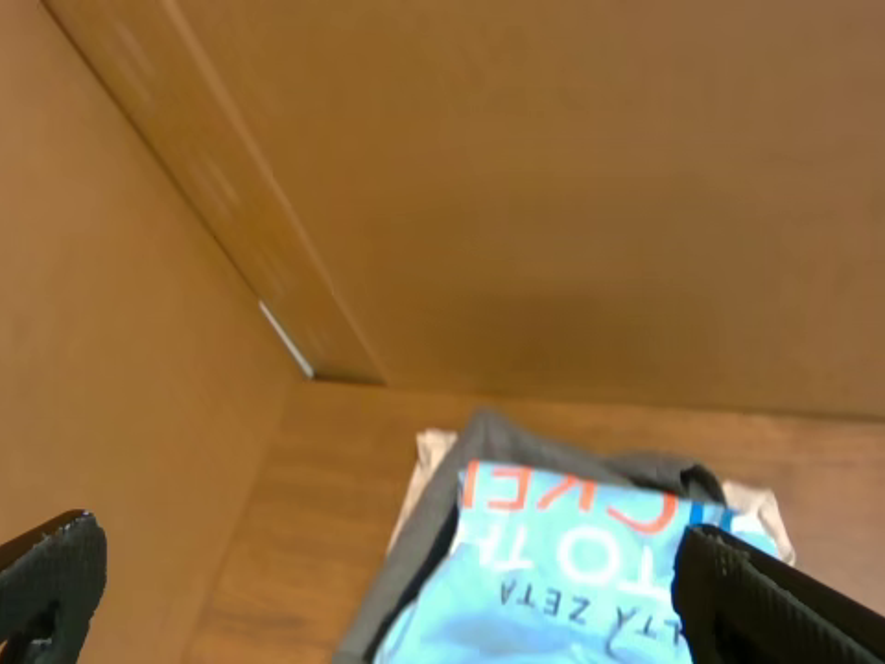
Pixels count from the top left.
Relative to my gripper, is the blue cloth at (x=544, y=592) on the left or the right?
The blue cloth at (x=544, y=592)? right.
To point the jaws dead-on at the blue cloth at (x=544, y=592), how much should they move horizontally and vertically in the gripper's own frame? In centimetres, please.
Go 9.6 centimetres to the right and 24.1 centimetres down.
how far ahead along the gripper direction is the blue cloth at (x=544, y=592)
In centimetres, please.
19.6 centimetres or so.
